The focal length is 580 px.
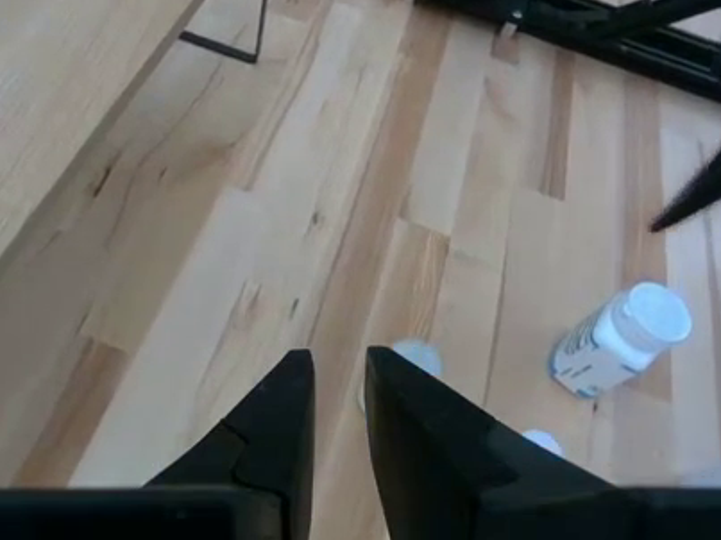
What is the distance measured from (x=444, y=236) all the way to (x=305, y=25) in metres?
0.254

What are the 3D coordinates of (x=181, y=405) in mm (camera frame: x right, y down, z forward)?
(-107, 81, 334)

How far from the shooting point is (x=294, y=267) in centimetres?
40.6

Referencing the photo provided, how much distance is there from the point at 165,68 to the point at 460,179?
0.869 ft

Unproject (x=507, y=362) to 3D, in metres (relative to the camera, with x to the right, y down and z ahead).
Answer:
(0.099, 0.063, 0.413)

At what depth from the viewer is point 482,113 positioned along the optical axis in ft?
1.791

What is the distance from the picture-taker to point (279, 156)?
455 millimetres

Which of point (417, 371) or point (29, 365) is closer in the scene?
point (417, 371)

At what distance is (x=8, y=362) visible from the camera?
0.317 metres

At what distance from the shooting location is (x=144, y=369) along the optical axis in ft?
1.111

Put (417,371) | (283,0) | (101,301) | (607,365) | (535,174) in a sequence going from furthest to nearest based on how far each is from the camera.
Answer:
(283,0) > (535,174) > (607,365) > (101,301) > (417,371)

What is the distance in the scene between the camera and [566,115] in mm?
575

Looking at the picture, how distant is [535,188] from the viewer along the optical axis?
51.2 centimetres

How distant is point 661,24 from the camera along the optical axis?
604 millimetres

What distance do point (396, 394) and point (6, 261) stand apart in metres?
0.184

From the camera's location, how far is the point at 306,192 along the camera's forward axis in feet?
1.457

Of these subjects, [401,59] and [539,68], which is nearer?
[401,59]

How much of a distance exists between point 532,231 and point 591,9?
1.002 feet

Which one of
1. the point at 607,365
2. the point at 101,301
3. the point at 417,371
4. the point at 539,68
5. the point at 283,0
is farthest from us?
the point at 539,68

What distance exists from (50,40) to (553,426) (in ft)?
1.221

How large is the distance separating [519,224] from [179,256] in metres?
0.270

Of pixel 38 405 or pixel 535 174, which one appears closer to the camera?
pixel 38 405

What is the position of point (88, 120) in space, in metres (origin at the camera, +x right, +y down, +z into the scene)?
(-0.119, -0.066, 0.242)
